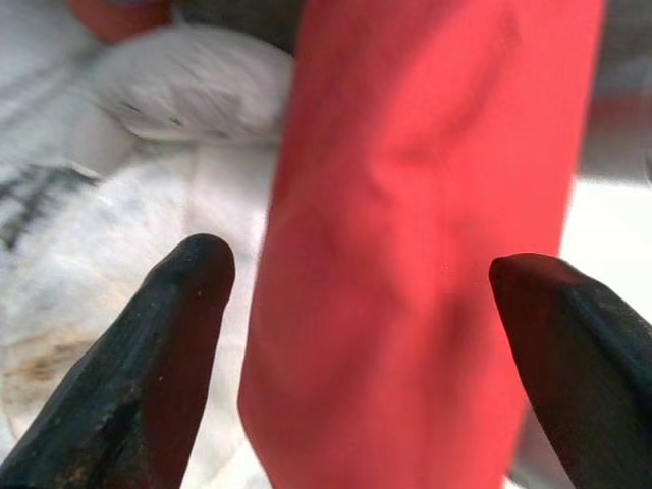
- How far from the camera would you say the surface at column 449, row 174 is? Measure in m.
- Estimated at 0.113 metres.
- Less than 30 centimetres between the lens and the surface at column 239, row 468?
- No
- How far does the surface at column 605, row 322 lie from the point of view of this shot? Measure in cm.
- 6.4 centimetres from the camera.
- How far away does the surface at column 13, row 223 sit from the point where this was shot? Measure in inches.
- It's 25.6 inches away.
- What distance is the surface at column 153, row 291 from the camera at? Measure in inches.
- The camera is 2.8 inches from the surface at column 153, row 291.
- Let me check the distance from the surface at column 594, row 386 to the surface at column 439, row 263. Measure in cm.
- 5.0 centimetres
